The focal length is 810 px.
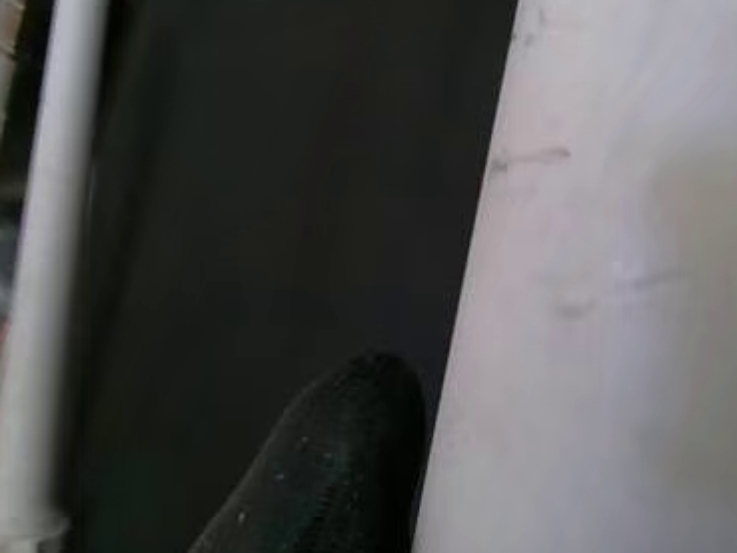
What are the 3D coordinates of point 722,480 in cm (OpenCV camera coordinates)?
(2.5, 1.5, 5.5)

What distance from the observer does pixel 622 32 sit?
2.30 inches

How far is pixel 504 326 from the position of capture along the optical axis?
0.062 metres

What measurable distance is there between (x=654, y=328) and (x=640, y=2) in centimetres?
2.4

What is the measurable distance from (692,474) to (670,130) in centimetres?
2.5

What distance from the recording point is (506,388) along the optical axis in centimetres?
6.1

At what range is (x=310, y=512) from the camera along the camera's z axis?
66 mm

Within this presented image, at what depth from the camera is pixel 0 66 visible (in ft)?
3.326

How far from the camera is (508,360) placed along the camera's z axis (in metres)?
0.061

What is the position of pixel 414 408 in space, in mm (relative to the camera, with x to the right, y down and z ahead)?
(5, 13, 81)

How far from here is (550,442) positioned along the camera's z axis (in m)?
0.058

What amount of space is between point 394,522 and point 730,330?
0.109 ft

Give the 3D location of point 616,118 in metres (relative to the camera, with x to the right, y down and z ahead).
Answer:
(0.018, -0.012, 0.058)

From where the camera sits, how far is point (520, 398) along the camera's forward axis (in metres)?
0.060

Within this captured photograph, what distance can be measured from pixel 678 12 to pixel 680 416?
1.15 inches

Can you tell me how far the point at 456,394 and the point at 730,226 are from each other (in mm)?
25

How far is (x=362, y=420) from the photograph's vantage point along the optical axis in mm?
76
